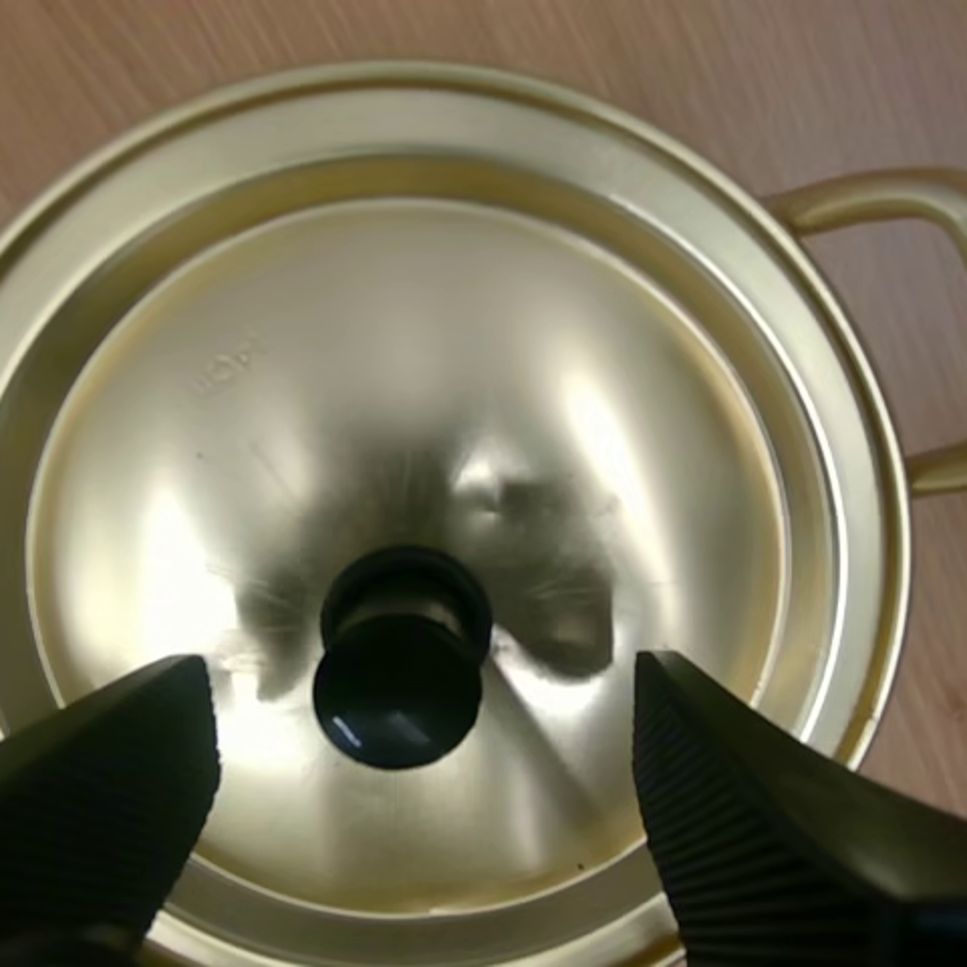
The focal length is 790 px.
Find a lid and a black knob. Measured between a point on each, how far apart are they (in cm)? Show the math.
Lid: at (357, 311), depth ≈ 12.4 cm
Black knob: at (405, 623), depth ≈ 10.6 cm
Gap across the image ≈ 4.7 cm
Depth gap = 12.4 - 10.6 = 1.8 cm
Distance = sqrt(gap across the image^2 + depth gap^2) = sqrt(4.7^2 + 1.8^2) = 5.0 cm
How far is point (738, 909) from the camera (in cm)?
7.8
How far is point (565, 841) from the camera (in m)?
0.15
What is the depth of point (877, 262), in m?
0.19
